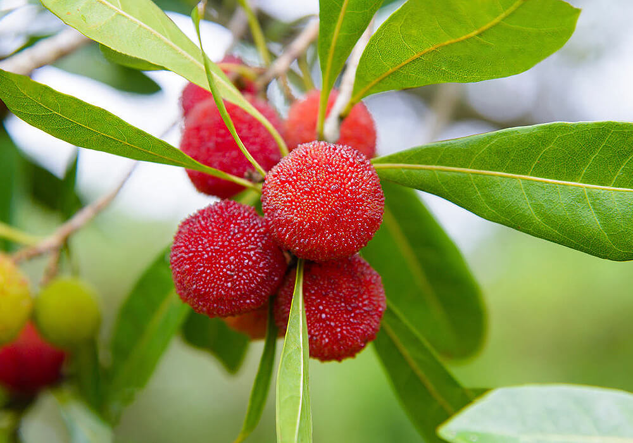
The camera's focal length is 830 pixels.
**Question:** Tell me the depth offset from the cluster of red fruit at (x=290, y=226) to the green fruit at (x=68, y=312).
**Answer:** 6.9 centimeters

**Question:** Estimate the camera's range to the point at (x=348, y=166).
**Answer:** 13.4 centimeters

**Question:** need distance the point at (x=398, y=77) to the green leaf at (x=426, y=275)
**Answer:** 7.4 centimeters

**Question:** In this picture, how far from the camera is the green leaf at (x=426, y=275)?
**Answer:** 20.1 centimeters

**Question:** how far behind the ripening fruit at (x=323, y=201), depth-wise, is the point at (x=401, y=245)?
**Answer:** 6.6 centimeters

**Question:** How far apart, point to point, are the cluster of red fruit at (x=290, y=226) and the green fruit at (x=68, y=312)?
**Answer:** 9.1 centimeters

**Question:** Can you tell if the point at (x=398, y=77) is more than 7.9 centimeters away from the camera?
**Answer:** Yes

